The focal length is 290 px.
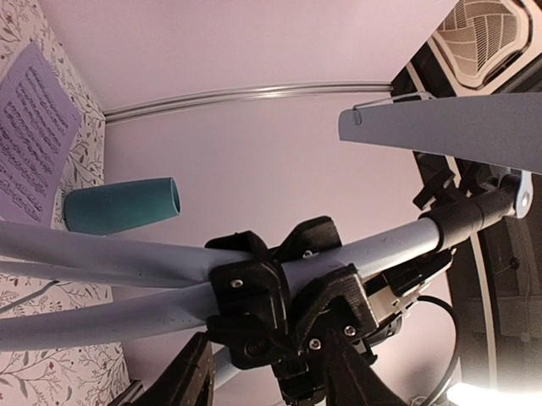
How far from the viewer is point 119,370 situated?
1.632ft

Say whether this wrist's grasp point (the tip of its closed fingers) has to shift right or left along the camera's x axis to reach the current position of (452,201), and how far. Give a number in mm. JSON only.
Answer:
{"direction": "right", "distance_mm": 114}

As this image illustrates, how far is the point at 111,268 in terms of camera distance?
0.086m

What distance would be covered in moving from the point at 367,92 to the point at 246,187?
54.1cm

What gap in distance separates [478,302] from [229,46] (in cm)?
224.8

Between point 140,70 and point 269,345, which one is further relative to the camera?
point 140,70

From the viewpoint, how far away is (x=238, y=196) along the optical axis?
750 mm

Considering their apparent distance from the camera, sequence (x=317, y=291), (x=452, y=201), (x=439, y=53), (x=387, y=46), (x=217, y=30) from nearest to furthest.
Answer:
(x=317, y=291) → (x=452, y=201) → (x=217, y=30) → (x=387, y=46) → (x=439, y=53)

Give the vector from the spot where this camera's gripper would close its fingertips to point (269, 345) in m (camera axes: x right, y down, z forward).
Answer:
(0.000, 0.002, 0.004)

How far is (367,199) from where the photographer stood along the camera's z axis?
2.620ft

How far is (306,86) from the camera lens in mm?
850

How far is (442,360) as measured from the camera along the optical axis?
2.260ft

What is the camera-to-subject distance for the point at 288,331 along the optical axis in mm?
117

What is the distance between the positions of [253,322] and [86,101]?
0.715m

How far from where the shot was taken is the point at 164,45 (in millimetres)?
567

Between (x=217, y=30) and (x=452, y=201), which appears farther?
(x=217, y=30)

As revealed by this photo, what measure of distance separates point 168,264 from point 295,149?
74.4 cm

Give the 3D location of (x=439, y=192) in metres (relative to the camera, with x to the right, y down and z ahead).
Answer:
(0.111, -0.004, 0.165)

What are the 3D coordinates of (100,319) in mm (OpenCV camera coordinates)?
(-72, 52, 103)

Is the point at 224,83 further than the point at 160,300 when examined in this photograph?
Yes

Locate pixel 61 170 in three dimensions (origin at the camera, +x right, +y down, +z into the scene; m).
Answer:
(-0.378, -0.053, 0.434)

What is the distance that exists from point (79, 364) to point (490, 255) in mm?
2361

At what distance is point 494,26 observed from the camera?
1.172m

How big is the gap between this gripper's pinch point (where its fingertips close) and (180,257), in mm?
44

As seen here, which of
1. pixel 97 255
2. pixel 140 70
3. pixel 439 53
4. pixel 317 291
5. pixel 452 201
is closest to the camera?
pixel 97 255

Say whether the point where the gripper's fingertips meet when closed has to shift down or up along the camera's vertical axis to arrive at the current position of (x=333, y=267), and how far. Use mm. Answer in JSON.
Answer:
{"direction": "up", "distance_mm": 21}

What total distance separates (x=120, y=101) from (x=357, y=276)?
31.88 inches
